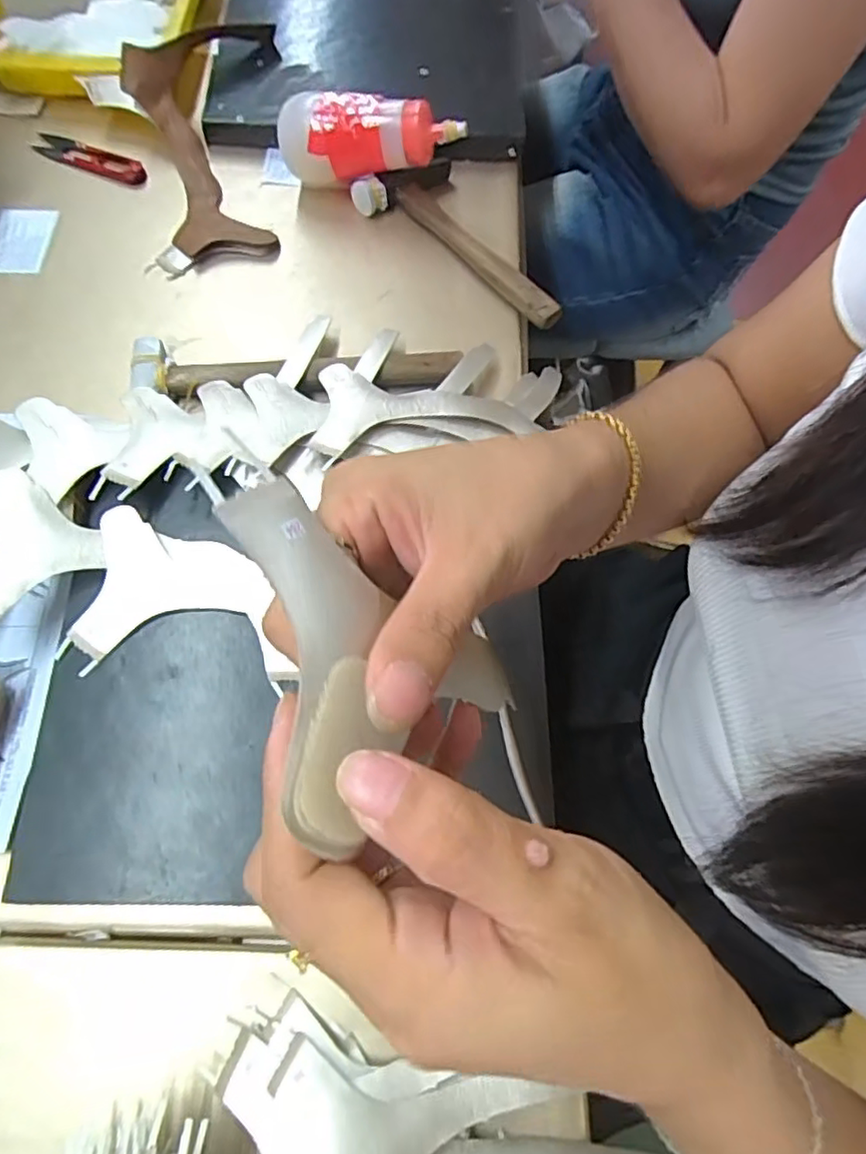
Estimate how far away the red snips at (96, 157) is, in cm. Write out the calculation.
Edge pixels: (35, 142), (147, 179)
Actual size ≈ 10.9 cm
Size in pixels = sqrt((147 - 35)^2 + (179 - 142)^2) = 118 px
Focal length ≈ 620 px
Depth = focal length * actual size / size in pixels = 620 * 10.9 / 118 = 57.3 cm
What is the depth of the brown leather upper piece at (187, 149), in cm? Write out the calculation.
Edge pixels: (196, 28), (196, 264)
Actual size ≈ 21.1 cm
Size in pixels = 264 - 28 = 236 px
Depth = focal length * actual size / size in pixels = 620 * 21.1 / 236 = 55.4 cm
